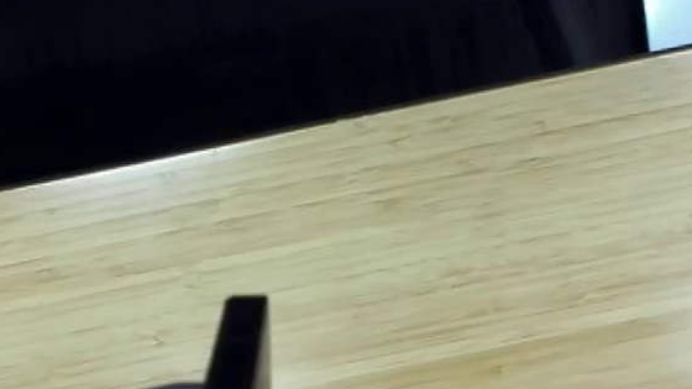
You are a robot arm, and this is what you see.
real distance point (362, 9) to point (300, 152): 2.9 feet
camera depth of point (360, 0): 4.5 feet
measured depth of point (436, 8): 4.5 feet
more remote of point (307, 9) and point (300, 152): Point (307, 9)
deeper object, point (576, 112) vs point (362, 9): Point (362, 9)
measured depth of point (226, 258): 1.7 feet
